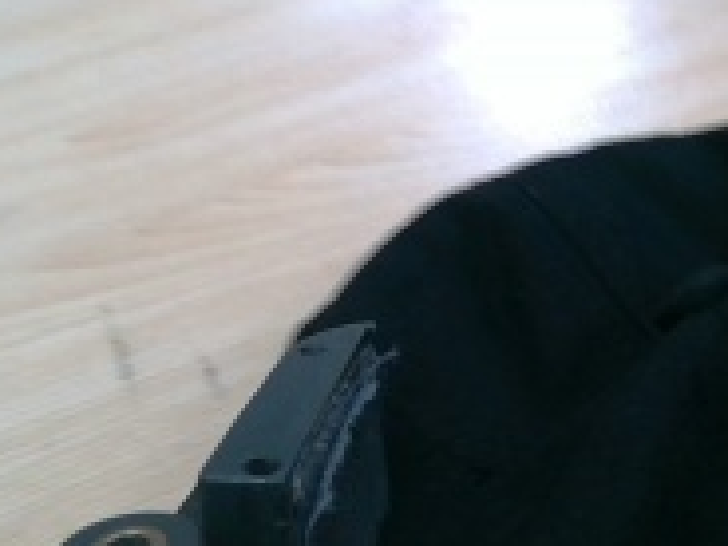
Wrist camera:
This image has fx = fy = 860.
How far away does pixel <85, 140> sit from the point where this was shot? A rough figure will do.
~0.32 metres
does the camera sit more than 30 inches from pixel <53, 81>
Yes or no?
No
